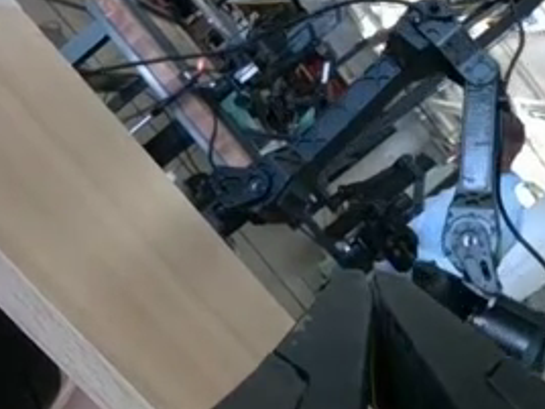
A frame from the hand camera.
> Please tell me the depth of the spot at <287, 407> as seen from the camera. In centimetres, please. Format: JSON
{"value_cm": 6.2}
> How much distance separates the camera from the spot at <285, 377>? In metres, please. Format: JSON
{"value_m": 0.068}
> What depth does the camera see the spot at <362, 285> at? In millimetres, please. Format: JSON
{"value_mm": 97}
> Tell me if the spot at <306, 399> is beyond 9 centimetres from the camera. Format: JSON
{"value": false}
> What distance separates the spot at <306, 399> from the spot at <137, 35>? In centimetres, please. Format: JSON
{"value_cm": 200.4}
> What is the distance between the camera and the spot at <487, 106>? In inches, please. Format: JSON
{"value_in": 29.0}
